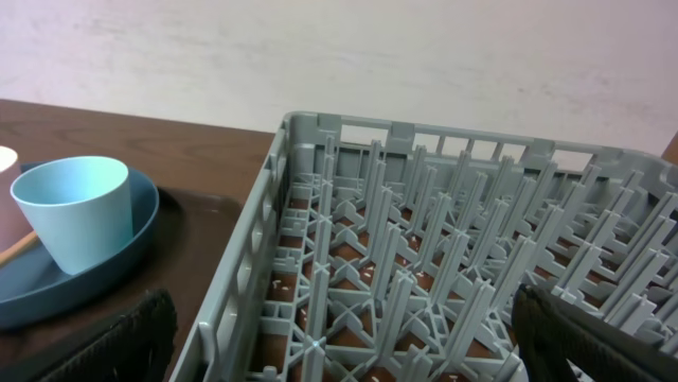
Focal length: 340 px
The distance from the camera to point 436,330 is 27.3 centimeters.
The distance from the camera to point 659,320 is 29.8 centimeters.
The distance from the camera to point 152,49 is 54.9 centimeters.
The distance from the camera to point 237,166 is 49.9 centimeters.
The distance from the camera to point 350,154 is 45.9 centimeters.
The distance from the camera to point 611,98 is 54.1 centimeters.
